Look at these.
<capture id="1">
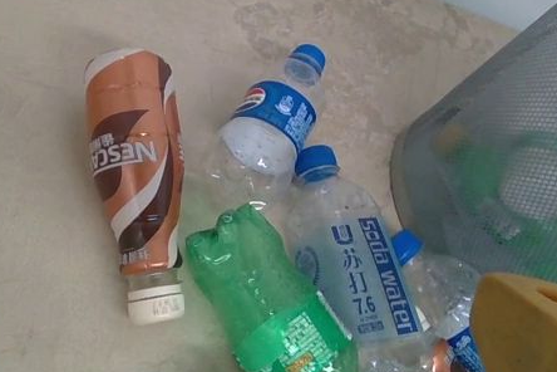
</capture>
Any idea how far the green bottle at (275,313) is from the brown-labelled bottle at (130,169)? Around 11.4 centimetres.
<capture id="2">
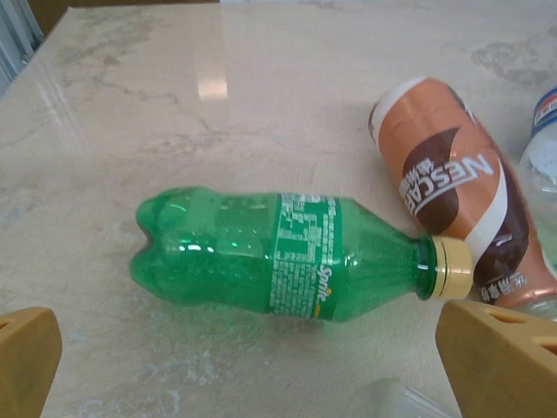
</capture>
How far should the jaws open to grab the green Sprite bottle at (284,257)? Best guess: 5.6 centimetres.
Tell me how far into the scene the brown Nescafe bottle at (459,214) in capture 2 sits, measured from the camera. It's 19.3 centimetres away.
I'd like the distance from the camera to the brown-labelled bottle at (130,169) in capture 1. The depth is 28.2 centimetres.
